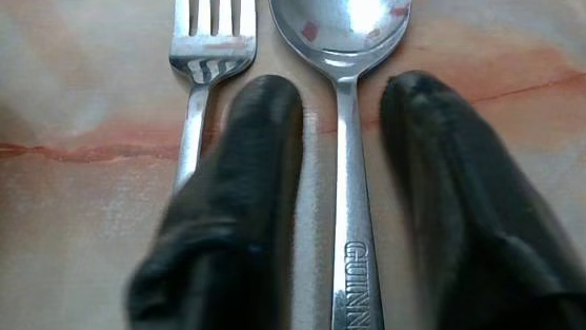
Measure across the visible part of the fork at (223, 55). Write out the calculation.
Physical span ≈ 2.3 cm
Edges: (169, 55), (254, 55)
Span in pixels = 254 - 169 = 85 px
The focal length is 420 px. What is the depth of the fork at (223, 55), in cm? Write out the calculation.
Depth = focal length * physical span / span in pixels = 420 * 2.3 / 85 = 11.4 cm
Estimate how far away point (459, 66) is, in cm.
11.7
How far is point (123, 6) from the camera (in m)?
0.129
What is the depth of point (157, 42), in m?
0.120
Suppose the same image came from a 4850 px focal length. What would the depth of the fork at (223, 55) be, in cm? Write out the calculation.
Depth = focal length * physical span / span in pixels = 4850 * 2.3 / 85 = 131.2 cm
